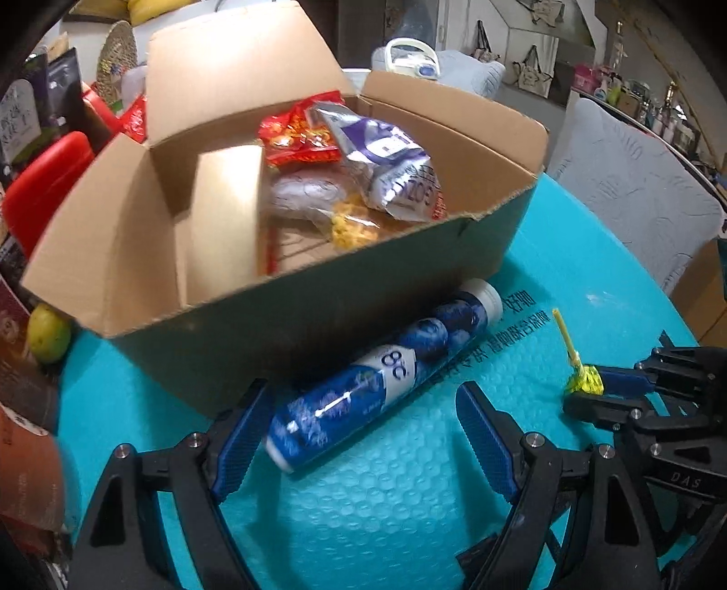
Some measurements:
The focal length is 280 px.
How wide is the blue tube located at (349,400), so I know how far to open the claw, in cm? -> 2.6 cm
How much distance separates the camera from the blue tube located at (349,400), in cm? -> 11.3 cm
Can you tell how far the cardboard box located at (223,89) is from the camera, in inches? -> 7.6 in
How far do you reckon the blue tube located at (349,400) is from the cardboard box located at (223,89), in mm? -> 307 mm
